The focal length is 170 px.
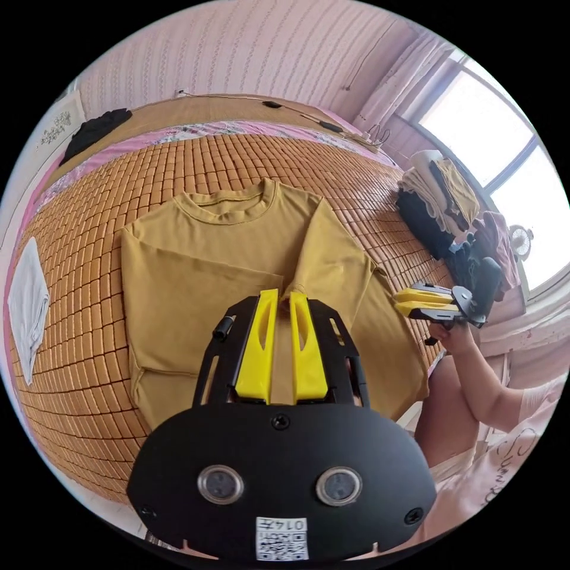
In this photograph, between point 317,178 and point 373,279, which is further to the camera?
point 317,178

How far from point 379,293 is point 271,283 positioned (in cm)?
21.1

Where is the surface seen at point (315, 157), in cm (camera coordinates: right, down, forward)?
(9.2, -43.5, 44.0)

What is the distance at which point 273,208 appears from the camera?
0.295 m

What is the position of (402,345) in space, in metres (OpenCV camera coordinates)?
(0.227, 0.106, 0.275)

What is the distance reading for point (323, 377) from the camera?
6.5 centimetres

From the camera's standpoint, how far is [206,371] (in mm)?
66

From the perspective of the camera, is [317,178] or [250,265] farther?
[317,178]

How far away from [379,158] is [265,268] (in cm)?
104.5

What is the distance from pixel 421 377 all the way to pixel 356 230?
0.366 metres

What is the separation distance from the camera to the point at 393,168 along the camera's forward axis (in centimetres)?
72.5

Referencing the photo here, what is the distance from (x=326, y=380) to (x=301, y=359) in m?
0.015

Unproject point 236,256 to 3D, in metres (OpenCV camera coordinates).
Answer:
(-0.075, -0.051, 0.239)

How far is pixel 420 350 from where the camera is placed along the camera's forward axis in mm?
292

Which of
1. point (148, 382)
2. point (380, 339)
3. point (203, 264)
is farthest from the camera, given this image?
point (380, 339)

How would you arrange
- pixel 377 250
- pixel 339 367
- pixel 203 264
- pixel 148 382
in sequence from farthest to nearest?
1. pixel 377 250
2. pixel 203 264
3. pixel 148 382
4. pixel 339 367

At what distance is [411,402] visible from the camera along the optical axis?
241mm

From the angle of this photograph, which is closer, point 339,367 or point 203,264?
point 339,367

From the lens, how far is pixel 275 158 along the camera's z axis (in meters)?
0.365

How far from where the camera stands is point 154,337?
16.4 centimetres

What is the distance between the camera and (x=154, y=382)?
146mm

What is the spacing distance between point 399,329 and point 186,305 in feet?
1.207

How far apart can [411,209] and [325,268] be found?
0.454 m
